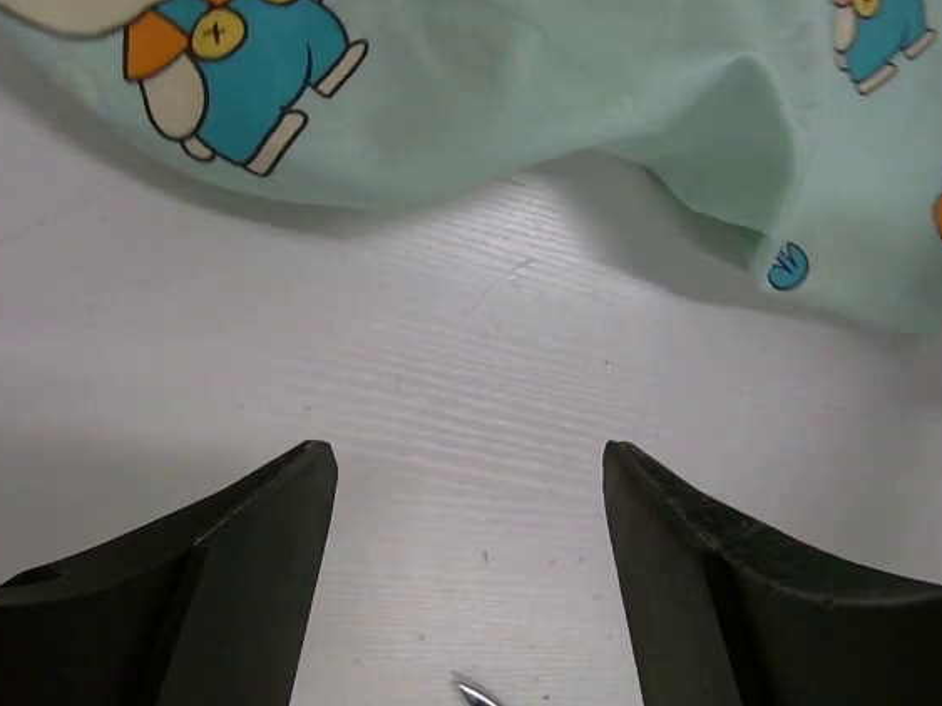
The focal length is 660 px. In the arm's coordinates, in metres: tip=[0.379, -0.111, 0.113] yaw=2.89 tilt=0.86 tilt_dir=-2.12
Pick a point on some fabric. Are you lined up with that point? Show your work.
Fabric: at (829, 112)
Going straight down, the gripper lands at: (389, 407)
Error right in the image ≈ 0.189 m
Error up in the image ≈ 0.119 m
Image right, in the arm's axes = (cos(yaw), sin(yaw)) = (cos(2.89), sin(2.89)) = (-0.969, 0.249)
Image up, in the arm's axes = (-sin(yaw), cos(yaw)) = (-0.249, -0.969)
Move = error right * image right + error up * image up = 0.189 * (-0.969, 0.249) + 0.119 * (-0.249, -0.969) = (-0.213, -0.068) m
Goal = tip + move = (0.379, -0.111) + (-0.213, -0.068) = (0.166, -0.179) m
Distance to move = sqrt((-0.213)^2 + (-0.068)^2) = 0.224 m
Lined up (within 0.02 m)? 0.224 >= 0.02, so no
